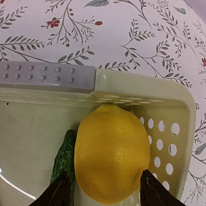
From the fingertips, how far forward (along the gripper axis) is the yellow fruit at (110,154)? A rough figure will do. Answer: approx. 1 centimeter
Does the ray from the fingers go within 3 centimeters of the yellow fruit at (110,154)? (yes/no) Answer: yes
